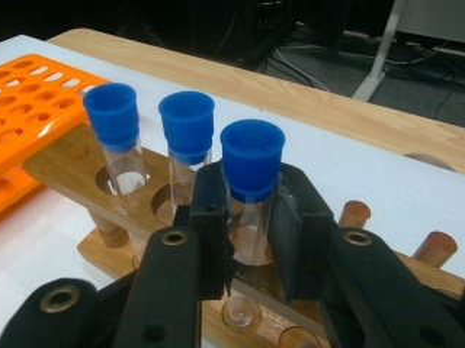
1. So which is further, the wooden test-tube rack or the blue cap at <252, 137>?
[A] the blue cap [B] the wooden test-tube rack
B
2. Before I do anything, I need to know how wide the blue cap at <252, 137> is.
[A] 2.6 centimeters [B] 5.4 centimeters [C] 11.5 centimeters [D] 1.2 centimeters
D
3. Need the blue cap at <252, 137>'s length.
1.9 centimeters
